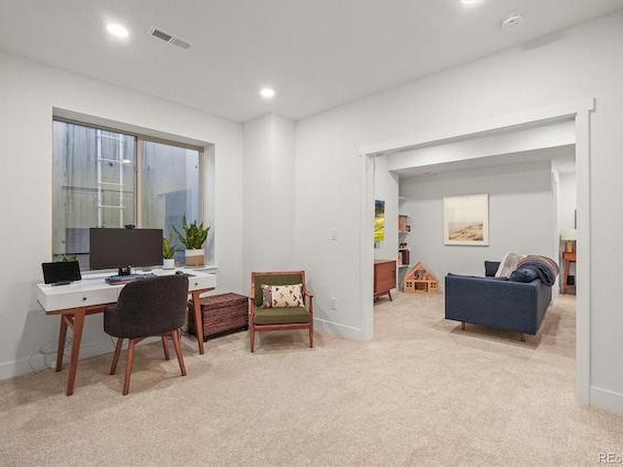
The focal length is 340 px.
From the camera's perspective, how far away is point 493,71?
2.73 metres

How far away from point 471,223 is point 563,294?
6.93ft

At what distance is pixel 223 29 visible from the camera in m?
2.47

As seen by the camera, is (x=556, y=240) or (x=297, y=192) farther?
(x=556, y=240)

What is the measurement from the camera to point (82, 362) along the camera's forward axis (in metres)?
3.13

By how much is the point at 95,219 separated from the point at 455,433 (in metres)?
3.77

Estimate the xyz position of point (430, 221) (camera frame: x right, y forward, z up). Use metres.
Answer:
(2.44, 6.91, 0.24)

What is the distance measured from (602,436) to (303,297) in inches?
102

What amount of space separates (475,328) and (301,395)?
2647mm

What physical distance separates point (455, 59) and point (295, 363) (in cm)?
297

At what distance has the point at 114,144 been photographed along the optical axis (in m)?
3.74

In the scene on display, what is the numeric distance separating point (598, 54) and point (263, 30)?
7.59 ft

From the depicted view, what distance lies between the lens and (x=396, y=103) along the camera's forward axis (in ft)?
11.1

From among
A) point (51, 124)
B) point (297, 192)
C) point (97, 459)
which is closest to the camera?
point (97, 459)

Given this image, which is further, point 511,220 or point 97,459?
point 511,220

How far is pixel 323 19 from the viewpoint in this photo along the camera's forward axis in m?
2.34

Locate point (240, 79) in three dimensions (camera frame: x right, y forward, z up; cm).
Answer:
(-67, 325, 147)

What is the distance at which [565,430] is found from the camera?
79.0 inches

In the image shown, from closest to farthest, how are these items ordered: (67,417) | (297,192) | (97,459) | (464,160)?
(97,459) < (67,417) < (297,192) < (464,160)

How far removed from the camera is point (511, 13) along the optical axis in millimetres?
2243

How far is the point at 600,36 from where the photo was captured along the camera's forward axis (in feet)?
7.40

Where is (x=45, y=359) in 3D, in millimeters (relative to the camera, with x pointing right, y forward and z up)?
(-2318, 3010, -1096)
